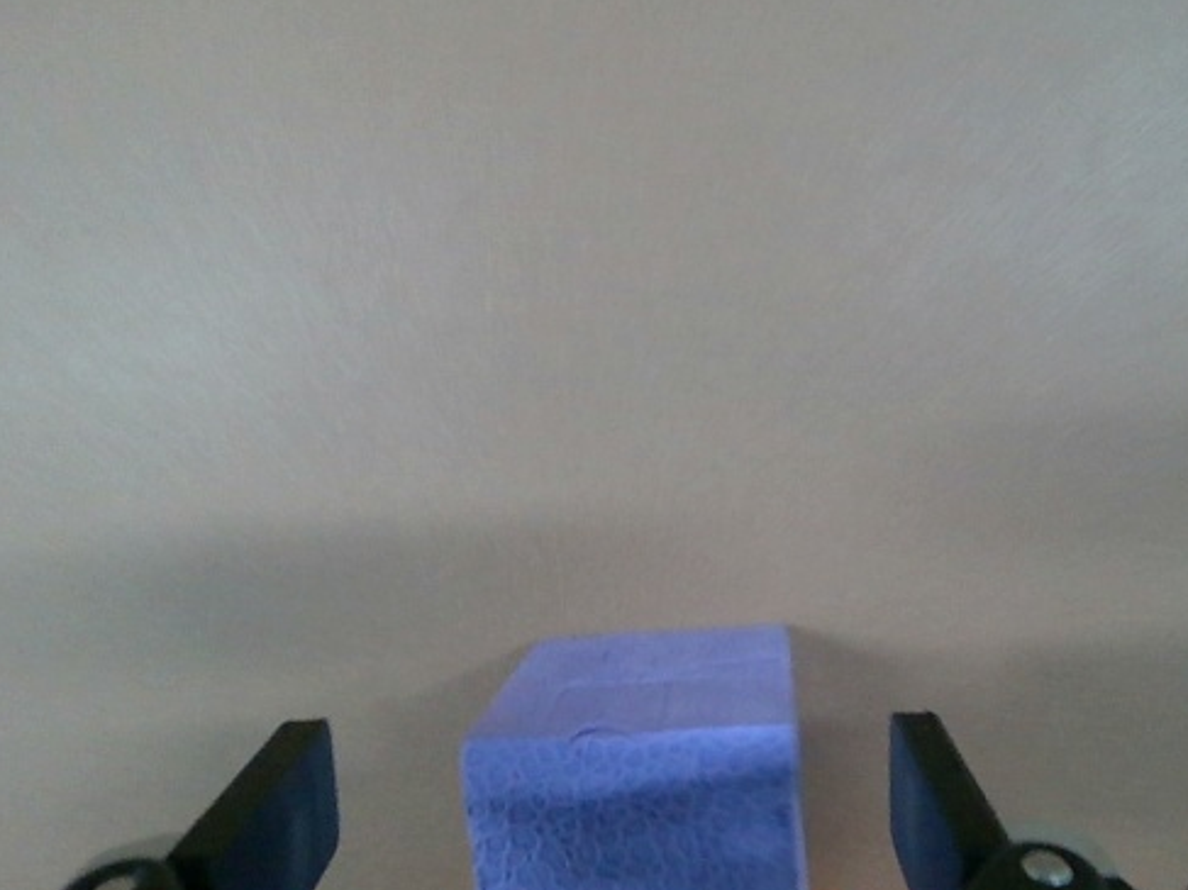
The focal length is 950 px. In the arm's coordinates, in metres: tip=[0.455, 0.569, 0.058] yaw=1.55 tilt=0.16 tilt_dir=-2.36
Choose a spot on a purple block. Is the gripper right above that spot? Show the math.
Purple block: pixel (637, 796)
Going straight down, the gripper lands at: (617, 727)
Error right in the picture ≈ 0.006 m
Error up in the picture ≈ -0.005 m
Picture right, in the arm's axes = (cos(yaw), sin(yaw)) = (cos(1.55), sin(1.55)) = (0.021, 1.000)
Picture up, in the arm's axes = (-sin(yaw), cos(yaw)) = (-1.000, 0.021)
Move = error right · picture right + error up · picture up = 0.006 · (0.021, 1.000) + (-0.005) · (-1.000, 0.021) = (0.005, 0.006) m
New position = tip + move = (0.455, 0.569) + (0.005, 0.006) = (0.460, 0.575) m
Length of the move = √(0.005² + 0.006²) = 0.008 m
Lined up (within 0.02 m)? 0.008 < 0.02, so yes
